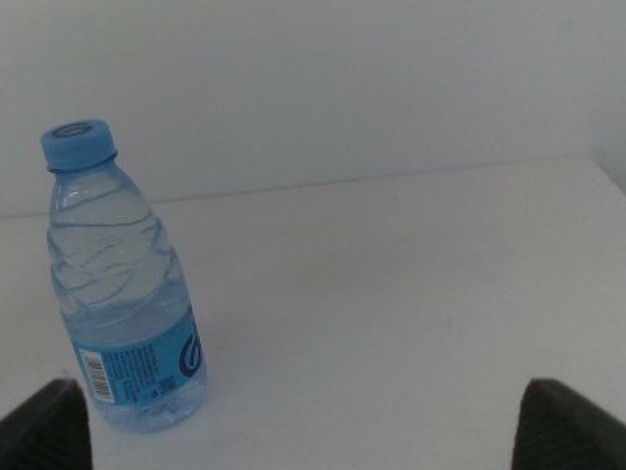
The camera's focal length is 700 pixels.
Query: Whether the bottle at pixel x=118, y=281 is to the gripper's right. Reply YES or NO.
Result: NO
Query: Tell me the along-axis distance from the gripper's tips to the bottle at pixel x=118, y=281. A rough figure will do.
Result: About 21cm
